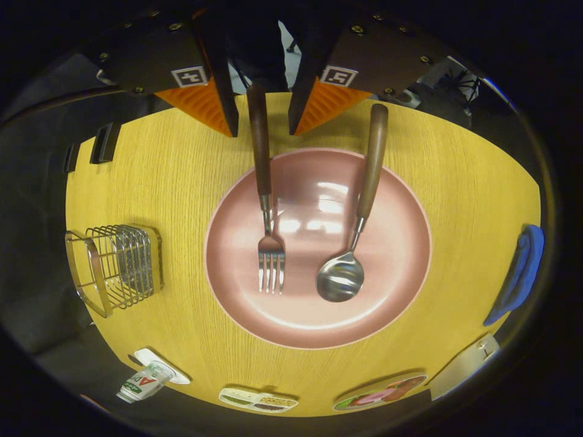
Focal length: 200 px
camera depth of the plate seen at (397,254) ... 165 millimetres.
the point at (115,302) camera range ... 238 millimetres.
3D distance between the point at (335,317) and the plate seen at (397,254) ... 93 millimetres.
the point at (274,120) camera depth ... 175 millimetres.
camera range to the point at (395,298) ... 161 millimetres.
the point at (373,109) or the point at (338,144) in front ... The point at (373,109).
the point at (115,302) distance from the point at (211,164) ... 366 millimetres.
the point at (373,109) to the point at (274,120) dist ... 101 millimetres.
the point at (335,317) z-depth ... 178 millimetres.
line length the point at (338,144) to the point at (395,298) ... 177 millimetres.
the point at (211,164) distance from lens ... 185 millimetres.
